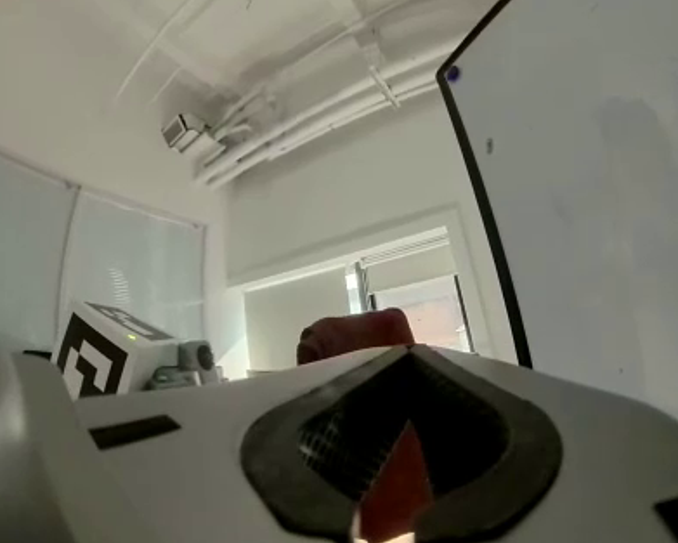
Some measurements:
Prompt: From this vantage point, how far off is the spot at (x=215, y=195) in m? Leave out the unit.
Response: 2.76

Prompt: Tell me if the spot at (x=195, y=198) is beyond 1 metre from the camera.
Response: Yes.

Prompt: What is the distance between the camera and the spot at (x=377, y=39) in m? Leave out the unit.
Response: 1.71

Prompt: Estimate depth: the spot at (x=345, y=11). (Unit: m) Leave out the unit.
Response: 1.47

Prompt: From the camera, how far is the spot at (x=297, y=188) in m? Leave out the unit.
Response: 2.32

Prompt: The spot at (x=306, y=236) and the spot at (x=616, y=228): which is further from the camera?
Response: spot at (x=306, y=236)

